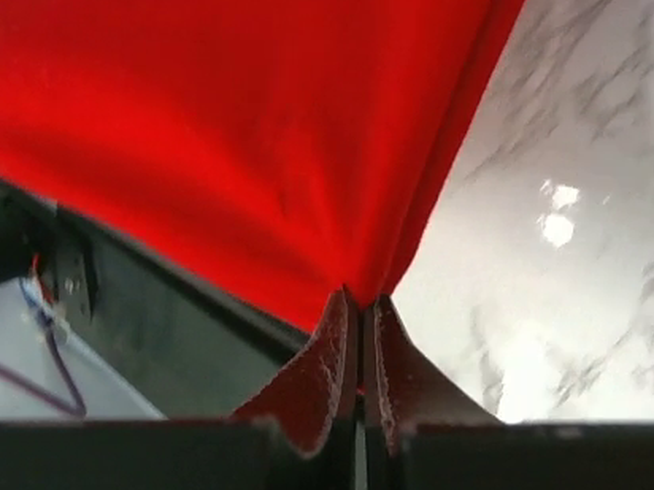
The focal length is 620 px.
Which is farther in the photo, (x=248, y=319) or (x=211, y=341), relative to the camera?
(x=211, y=341)

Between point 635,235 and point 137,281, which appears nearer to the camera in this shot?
point 635,235

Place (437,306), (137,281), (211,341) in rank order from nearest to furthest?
1. (437,306)
2. (211,341)
3. (137,281)

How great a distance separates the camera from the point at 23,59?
0.220m

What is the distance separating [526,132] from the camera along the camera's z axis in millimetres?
188

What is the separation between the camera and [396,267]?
0.155m

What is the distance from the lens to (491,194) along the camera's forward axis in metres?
0.205

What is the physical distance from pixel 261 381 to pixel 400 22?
0.760 ft

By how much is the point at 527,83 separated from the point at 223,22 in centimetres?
9.6

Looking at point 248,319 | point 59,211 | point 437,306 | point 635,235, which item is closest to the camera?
point 635,235

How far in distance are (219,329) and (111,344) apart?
0.155 m

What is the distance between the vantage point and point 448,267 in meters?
0.229

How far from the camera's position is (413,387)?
8.8 cm

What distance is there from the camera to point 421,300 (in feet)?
0.802

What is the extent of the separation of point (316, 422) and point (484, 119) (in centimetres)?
14.6

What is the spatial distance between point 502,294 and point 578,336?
0.029 m

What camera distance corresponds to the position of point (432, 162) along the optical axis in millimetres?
162

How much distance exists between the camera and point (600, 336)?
0.637 ft

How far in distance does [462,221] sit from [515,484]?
190mm

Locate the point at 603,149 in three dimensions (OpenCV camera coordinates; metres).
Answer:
(0.080, -0.027, 0.172)

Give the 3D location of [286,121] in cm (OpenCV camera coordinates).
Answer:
(-1.2, -3.6, 18.2)

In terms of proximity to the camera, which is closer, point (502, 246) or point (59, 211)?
point (502, 246)

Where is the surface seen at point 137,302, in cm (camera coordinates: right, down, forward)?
(-12.5, 3.7, 42.2)
